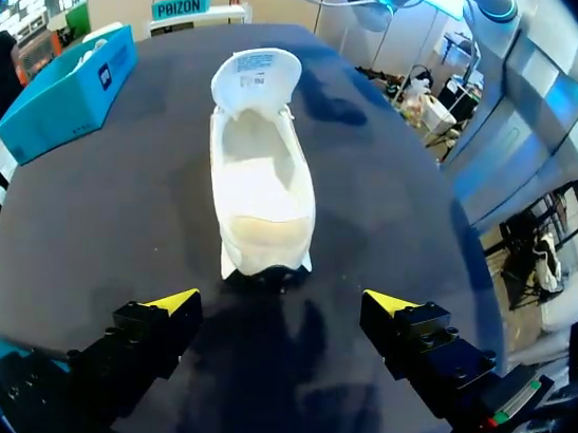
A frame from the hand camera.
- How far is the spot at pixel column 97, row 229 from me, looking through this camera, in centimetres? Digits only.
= 21.4
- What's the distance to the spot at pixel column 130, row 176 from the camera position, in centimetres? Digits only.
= 25.8
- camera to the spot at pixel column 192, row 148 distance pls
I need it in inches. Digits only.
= 11.7
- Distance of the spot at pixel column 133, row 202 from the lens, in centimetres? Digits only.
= 24.3
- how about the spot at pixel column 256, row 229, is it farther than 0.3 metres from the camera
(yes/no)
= no
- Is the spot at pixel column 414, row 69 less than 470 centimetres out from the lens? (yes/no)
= yes
